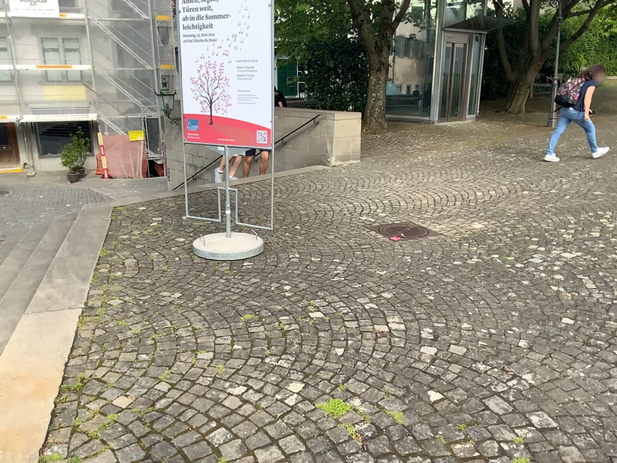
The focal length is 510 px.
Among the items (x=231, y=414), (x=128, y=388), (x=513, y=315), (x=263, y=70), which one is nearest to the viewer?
(x=231, y=414)

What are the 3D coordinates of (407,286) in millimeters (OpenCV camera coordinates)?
(776, 412, 3822)

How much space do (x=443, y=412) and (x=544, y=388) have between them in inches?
23.1

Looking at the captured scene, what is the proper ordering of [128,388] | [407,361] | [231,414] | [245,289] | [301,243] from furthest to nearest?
1. [301,243]
2. [245,289]
3. [407,361]
4. [128,388]
5. [231,414]

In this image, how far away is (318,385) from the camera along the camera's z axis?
2551mm

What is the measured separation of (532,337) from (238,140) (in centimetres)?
275

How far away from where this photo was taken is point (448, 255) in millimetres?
4422

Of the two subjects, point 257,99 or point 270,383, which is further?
point 257,99

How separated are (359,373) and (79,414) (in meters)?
1.34

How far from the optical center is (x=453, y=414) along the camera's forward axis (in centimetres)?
233

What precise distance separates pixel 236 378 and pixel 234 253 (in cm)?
194

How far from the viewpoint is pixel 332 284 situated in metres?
3.86

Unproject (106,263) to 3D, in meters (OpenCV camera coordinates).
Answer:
(-1.61, 0.25, 4.18)

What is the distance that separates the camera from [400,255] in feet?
14.6

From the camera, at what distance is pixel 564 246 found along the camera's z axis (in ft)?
14.8

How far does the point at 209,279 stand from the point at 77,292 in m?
0.93

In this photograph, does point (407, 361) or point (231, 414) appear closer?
point (231, 414)

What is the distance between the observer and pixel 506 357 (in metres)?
2.83

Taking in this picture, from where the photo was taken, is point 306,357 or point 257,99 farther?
point 257,99

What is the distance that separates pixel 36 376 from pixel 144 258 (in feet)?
6.06

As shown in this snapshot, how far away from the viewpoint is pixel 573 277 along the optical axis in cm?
388

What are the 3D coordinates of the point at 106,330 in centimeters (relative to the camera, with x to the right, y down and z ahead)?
(-118, 59, 305)

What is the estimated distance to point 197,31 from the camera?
4.33m
